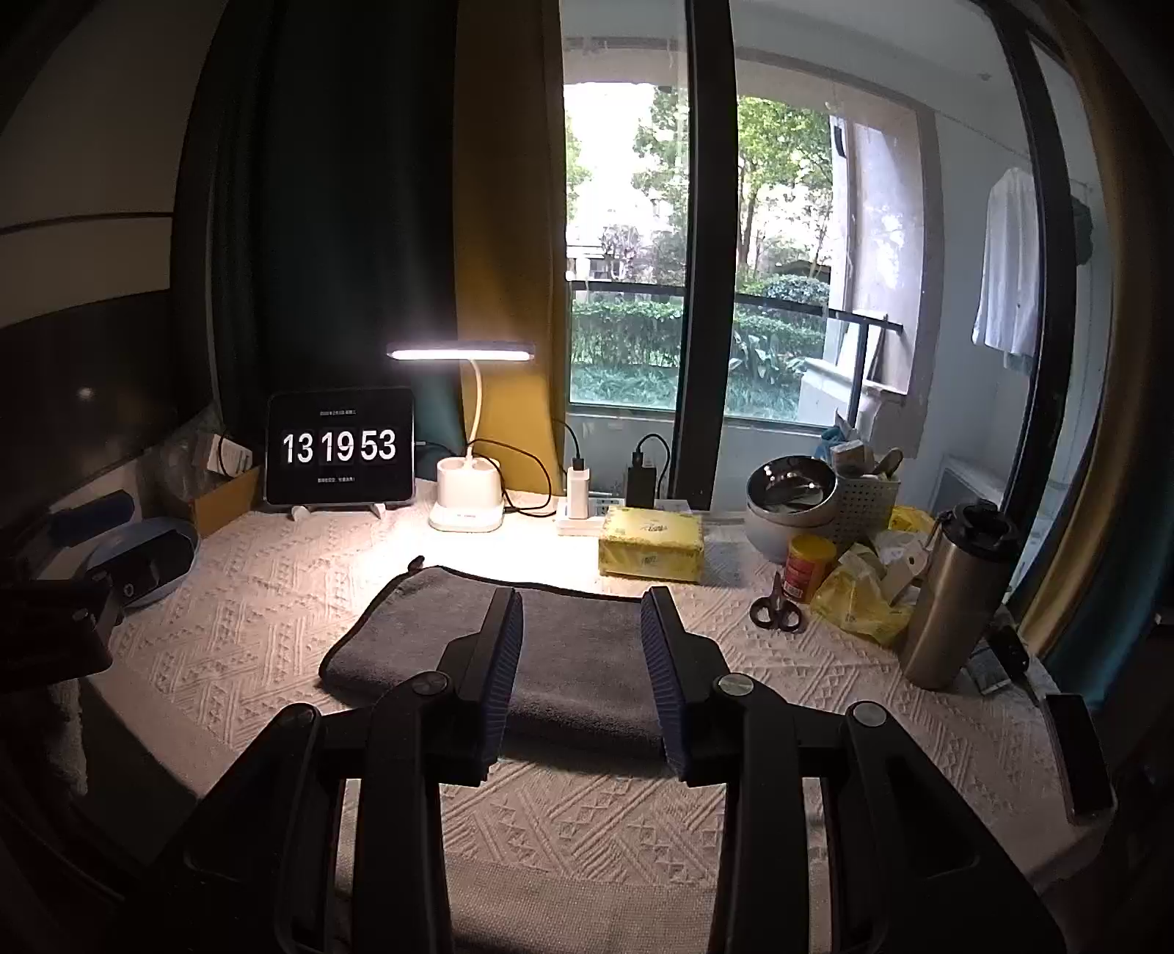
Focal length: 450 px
1. Photographed from the same distance, which would take up more pixels in the image, the yellow tissue pack or the tablet clock?
The tablet clock.
2. Which word wrongly describes where the yellow tissue pack is relative to the tablet clock, right or left?
Left.
3. Rotate this picture by 180°. Which side is the tablet clock on relative to the yellow tissue pack, left or right?
Right.
4. If the ratio of the length of the yellow tissue pack to the length of the tablet clock were reported as greater than 1, would that be an error?
Yes.
